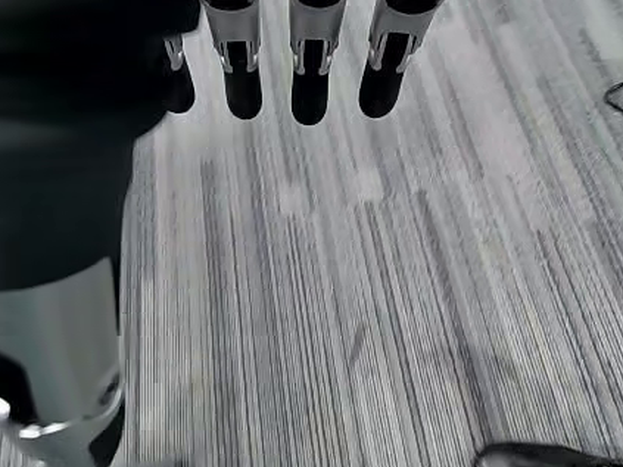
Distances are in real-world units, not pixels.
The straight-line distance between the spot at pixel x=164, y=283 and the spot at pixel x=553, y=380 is 0.467 m.
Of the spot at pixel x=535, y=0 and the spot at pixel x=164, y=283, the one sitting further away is the spot at pixel x=535, y=0.
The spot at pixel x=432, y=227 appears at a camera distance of 0.589 m.
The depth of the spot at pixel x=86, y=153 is 0.056 m.
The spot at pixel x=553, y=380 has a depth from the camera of 0.508 m.
